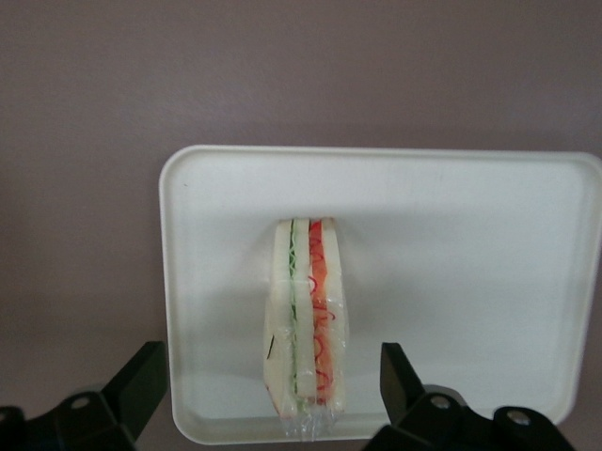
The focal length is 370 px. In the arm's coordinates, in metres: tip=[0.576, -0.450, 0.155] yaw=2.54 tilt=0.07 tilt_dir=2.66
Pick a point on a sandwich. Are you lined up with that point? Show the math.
Sandwich: pixel (307, 318)
Spot straight below the gripper: (276, 288)
Offset right in the picture ≈ 0.019 m
Offset up in the picture ≈ -0.017 m
Picture right, in the arm's axes = (cos(yaw), sin(yaw)) = (cos(2.54), sin(2.54)) = (-0.824, 0.566)
Picture up, in the arm's axes = (-sin(yaw), cos(yaw)) = (-0.566, -0.824)
Move = offset right × picture right + offset up × picture up = 0.019 × (-0.824, 0.566) + (-0.017) × (-0.566, -0.824) = (-0.006, 0.025) m
New position = tip + move = (0.576, -0.450) + (-0.006, 0.025) = (0.570, -0.425) m
Length of the move = √((-0.006)² + 0.025²) = 0.026 m
Lined up (within 0.02 m)? 0.026 ≥ 0.02, so no
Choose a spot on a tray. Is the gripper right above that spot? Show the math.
Tray: pixel (451, 243)
Spot straight below the gripper: (276, 288)
Offset right in the picture ≈ 0.155 m
Offset up in the picture ≈ 0.013 m
Picture right, in the arm's axes = (cos(yaw), sin(yaw)) = (cos(2.54), sin(2.54)) = (-0.824, 0.566)
Picture up, in the arm's axes = (-sin(yaw), cos(yaw)) = (-0.566, -0.824)
Move = offset right × picture right + offset up × picture up = 0.155 × (-0.824, 0.566) + 0.013 × (-0.566, -0.824) = (-0.135, 0.077) m
New position = tip + move = (0.576, -0.450) + (-0.135, 0.077) = (0.441, -0.373) m
Length of the move = √((-0.135)² + 0.077²) = 0.155 m
Lined up (within 0.02 m)? 0.155 ≥ 0.02, so no
